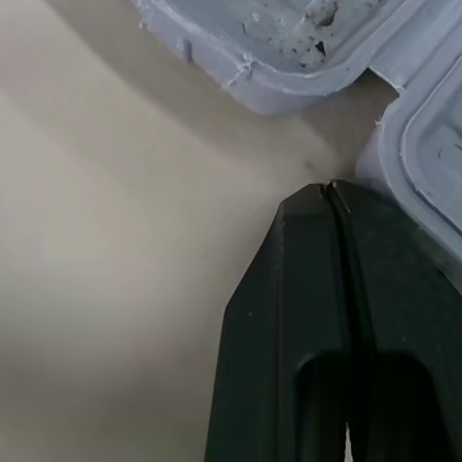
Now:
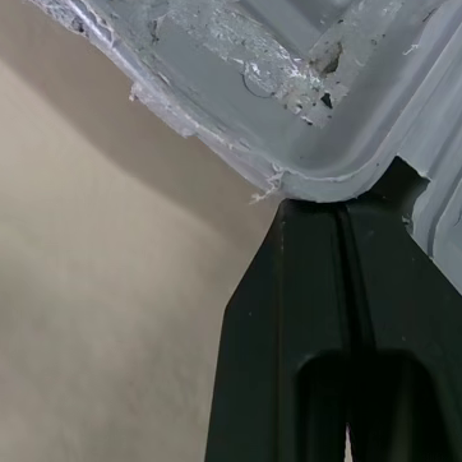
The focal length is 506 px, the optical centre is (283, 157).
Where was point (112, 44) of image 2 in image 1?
out of view
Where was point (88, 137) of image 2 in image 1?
[108, 67]
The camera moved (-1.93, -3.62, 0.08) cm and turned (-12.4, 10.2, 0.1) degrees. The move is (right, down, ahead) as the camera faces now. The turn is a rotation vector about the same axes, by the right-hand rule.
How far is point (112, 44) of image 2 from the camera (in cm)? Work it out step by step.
Match in image 1: out of view, so can't triangulate
Depth ≈ 7.5 cm
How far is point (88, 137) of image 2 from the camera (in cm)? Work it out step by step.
Match in image 1: (108, 67)
Lens distortion: small
Without the rotation = (108, 67) rotated by (12.4, -10.2, -0.1) degrees = (-18, -66)
Shift in y = -66 - 137 = -203 px
Pixels from centre = -66 - 157 = -223 px
Depth = (focal length · move down - pixels from centre · move ahead) / shift = (506 · (-3.62) - (-223) · 0.08) / (-203) = (-1831.72 - (-17.84)) / (-203) = -1813.88 / (-203) = 8.9 cm
